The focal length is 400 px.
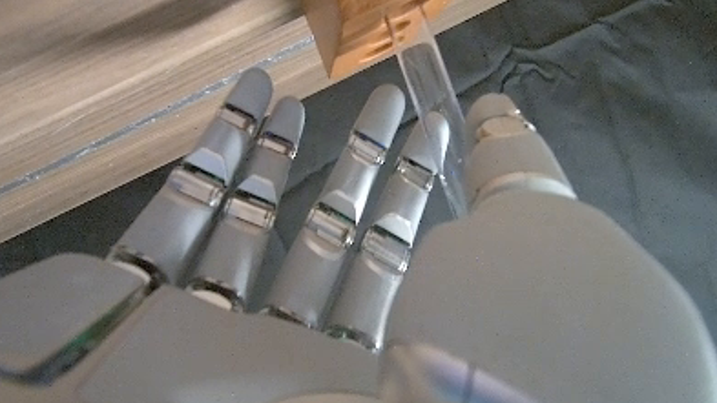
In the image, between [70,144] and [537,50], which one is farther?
[537,50]

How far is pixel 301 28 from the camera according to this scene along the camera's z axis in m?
0.256

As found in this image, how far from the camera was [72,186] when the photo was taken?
15.29 inches

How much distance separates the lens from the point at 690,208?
2.057ft

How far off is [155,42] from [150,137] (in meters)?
0.187

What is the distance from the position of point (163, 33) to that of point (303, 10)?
0.261ft

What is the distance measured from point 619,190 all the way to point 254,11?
23.59 inches

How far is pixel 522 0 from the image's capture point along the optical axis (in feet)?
1.847

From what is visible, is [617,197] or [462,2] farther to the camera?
[617,197]

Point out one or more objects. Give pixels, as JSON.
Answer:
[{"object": "clear plastic test tube", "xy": [431, 64]}]

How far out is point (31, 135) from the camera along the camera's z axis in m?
0.206

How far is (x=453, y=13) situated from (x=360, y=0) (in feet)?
1.222

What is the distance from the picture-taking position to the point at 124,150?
339 mm

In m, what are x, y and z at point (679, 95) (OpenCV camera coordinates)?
(0.443, -0.134, 0.602)

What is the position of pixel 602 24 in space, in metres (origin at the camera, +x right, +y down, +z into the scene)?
(0.326, -0.218, 0.579)

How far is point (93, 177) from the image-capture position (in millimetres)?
392

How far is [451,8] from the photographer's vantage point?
1.402ft

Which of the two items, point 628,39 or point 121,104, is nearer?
point 121,104
